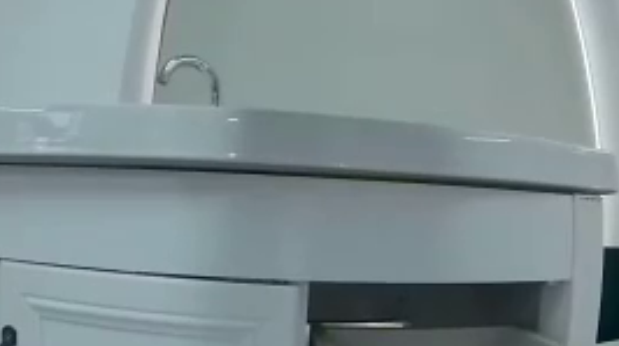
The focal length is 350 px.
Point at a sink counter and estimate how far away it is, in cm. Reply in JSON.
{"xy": [240, 145], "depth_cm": 28.1}
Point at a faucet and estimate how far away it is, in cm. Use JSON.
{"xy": [189, 61], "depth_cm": 67.9}
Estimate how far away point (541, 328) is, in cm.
33.2
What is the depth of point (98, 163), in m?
0.29
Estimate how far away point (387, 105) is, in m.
0.98
